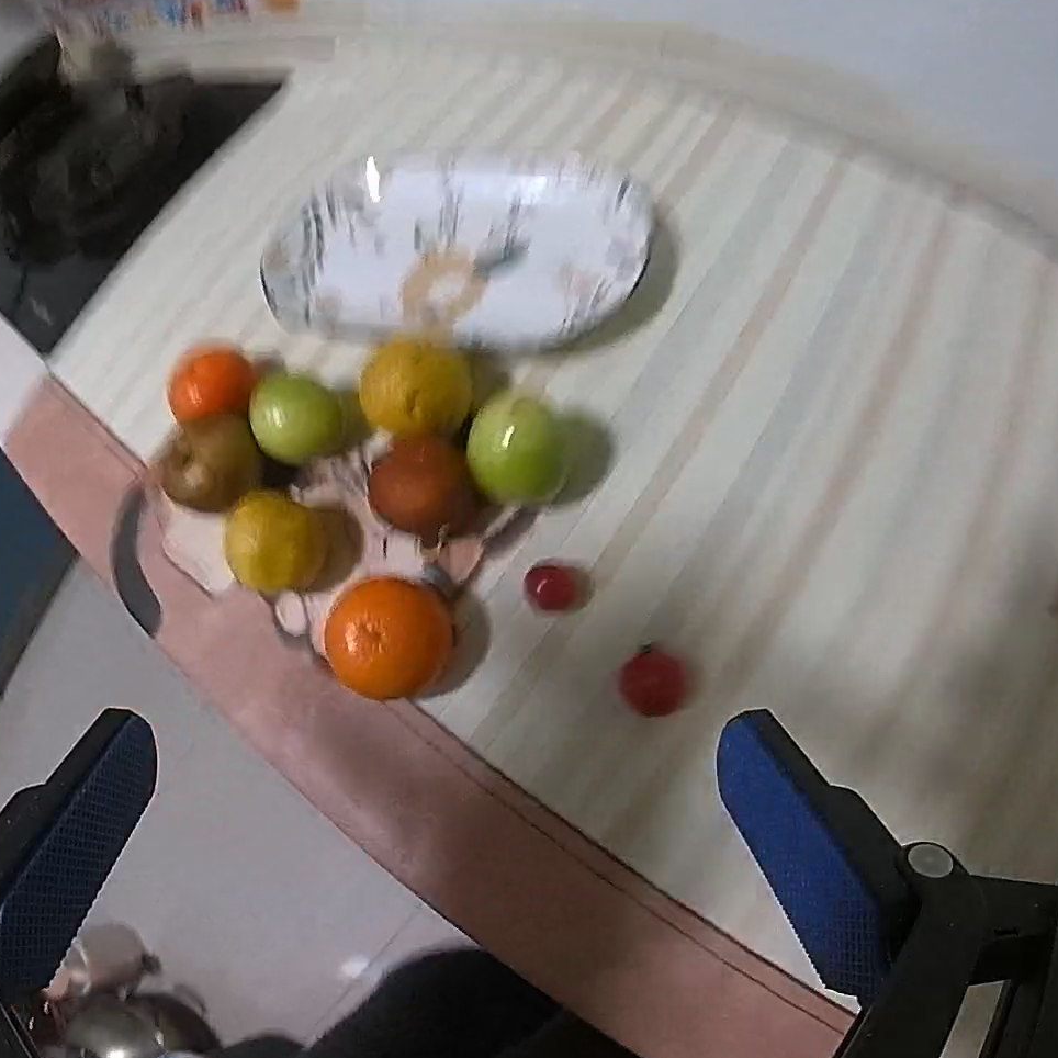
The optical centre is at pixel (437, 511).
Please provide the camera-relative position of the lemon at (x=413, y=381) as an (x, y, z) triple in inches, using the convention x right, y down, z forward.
-0.5, -2.9, 13.9
